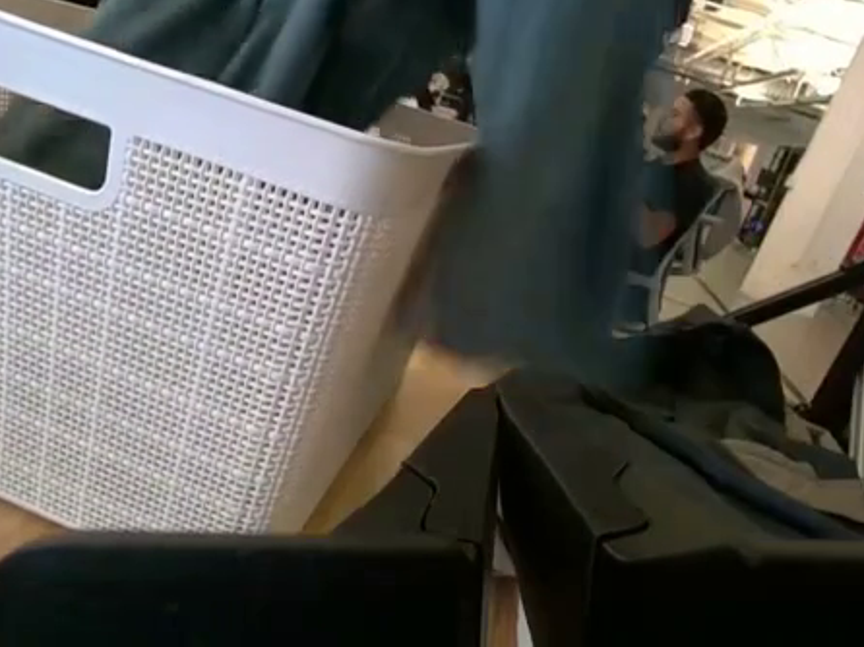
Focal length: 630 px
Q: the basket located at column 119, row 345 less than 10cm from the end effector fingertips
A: No.
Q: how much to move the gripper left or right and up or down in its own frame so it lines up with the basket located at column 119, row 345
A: Left 13.2cm and down 4.3cm.
